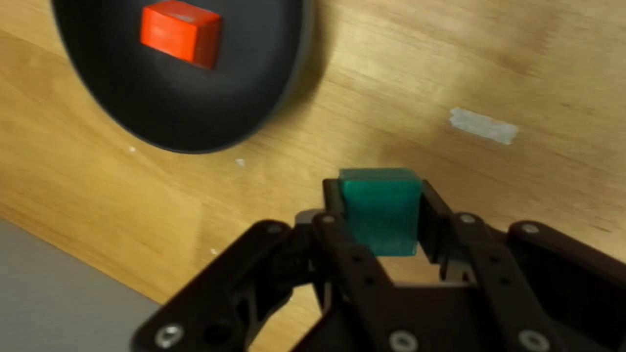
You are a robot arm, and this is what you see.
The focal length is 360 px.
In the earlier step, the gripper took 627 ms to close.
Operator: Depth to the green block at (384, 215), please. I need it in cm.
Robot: 15.2 cm
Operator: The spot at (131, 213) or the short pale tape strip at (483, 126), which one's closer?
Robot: the short pale tape strip at (483, 126)
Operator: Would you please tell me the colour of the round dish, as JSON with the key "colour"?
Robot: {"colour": "black"}
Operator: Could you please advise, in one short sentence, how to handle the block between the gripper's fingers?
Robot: Keep a steady, gentle grip on its sides and lower it before letting go.
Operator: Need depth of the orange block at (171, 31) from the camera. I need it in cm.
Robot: 24.1 cm
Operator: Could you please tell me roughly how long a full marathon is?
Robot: About 42.2 kilometres
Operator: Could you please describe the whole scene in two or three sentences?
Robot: A black gripper is holding a green block above a wooden surface. Nearby is a round black dish with an orange-red block in it, and a short pale strip is stuck to the wood.
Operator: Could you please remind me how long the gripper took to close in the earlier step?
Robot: 627 ms
